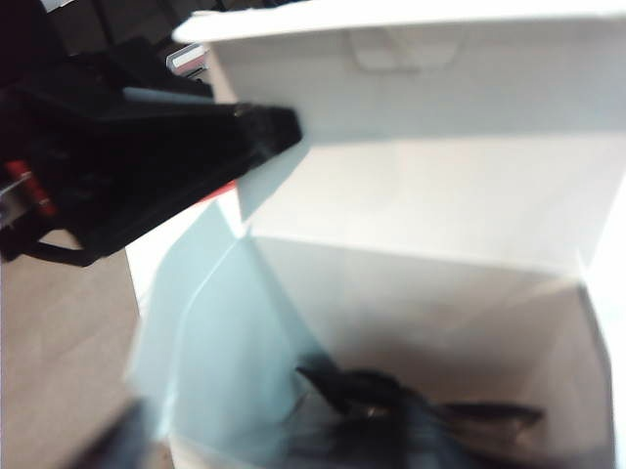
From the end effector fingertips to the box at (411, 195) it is 8 centimeters.
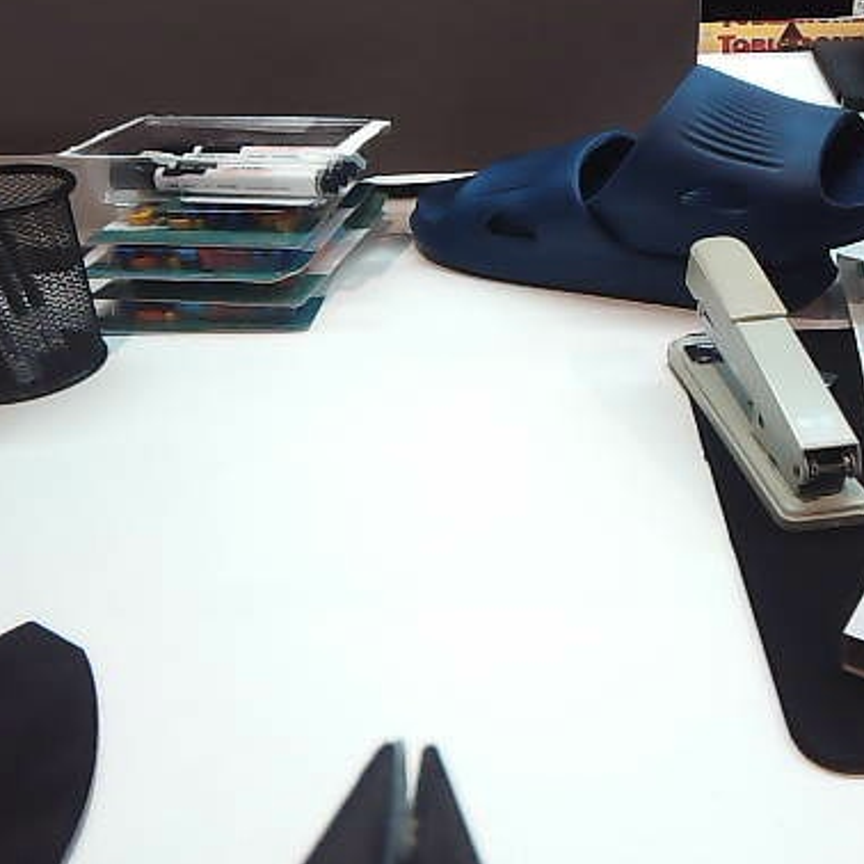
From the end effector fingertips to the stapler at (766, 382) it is 33 centimeters.
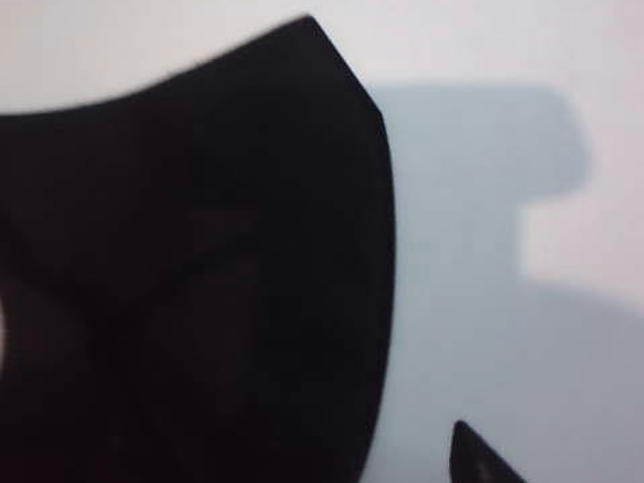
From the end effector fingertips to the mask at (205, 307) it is 4 centimeters.
